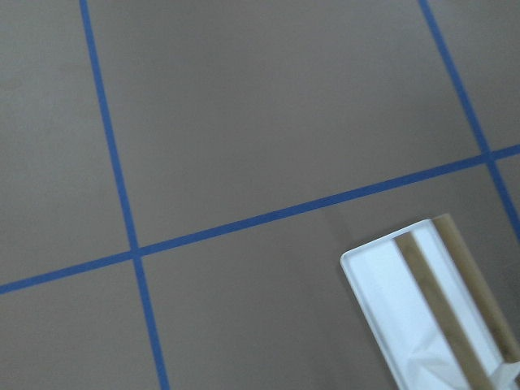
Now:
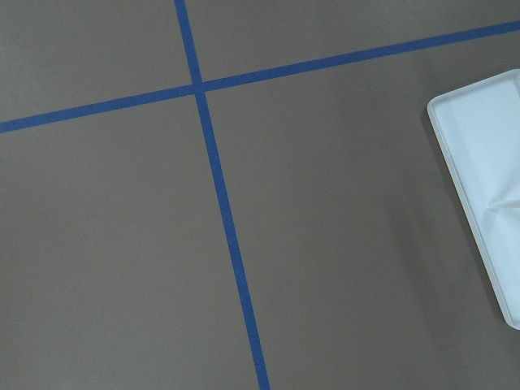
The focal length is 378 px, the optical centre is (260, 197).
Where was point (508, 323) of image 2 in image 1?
out of view
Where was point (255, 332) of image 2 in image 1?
out of view
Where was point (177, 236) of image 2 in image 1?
out of view
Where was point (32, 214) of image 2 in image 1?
out of view
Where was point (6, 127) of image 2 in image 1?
out of view
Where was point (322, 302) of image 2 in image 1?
out of view
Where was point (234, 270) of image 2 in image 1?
out of view
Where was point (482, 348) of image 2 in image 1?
out of view
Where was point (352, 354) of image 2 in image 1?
out of view
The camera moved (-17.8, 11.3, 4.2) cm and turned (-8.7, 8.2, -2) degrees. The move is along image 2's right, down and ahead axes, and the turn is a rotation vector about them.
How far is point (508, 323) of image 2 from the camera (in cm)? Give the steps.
Match in image 1: out of view, so can't triangulate
Depth by eye ≈ 36.9 cm
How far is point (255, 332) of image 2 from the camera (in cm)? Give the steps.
Match in image 1: out of view, so can't triangulate
Depth by eye ≈ 35.9 cm
